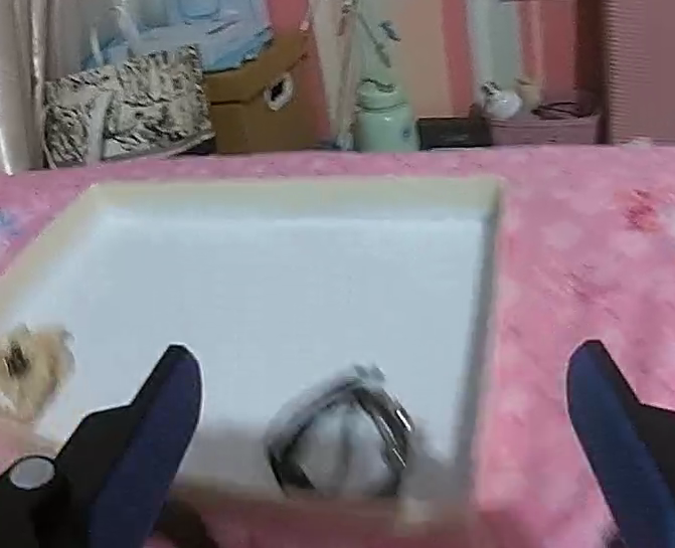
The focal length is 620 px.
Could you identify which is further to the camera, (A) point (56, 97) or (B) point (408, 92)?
(B) point (408, 92)

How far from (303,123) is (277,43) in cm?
16.7

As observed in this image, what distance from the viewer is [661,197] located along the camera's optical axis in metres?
0.375

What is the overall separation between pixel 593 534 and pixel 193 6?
108.1 cm

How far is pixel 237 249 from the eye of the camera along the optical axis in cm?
43.3

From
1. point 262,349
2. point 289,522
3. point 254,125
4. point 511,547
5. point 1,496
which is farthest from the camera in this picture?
point 254,125

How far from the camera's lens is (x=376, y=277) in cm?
38.5

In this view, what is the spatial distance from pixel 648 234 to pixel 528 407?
0.147 m

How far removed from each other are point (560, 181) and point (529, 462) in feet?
0.770

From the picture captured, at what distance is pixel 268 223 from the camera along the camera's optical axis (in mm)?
452

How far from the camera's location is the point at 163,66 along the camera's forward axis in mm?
805

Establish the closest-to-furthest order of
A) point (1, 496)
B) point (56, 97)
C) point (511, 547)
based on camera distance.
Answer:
point (1, 496) → point (511, 547) → point (56, 97)

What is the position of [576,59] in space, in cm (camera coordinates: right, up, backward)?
(43.3, 38.0, -101.4)

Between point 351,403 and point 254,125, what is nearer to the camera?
point 351,403

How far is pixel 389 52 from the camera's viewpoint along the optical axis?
1083mm

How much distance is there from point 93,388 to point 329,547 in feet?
0.577

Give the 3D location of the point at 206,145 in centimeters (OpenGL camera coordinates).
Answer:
(-19.6, 18.8, -89.8)

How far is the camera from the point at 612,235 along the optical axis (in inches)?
14.01

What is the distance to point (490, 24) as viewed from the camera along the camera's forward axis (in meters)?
1.016

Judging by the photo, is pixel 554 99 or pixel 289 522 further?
pixel 554 99

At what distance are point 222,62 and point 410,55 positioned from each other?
1.184 ft

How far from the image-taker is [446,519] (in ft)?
0.729

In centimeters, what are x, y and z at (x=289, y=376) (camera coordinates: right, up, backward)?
(-2.6, -5.5, -33.1)
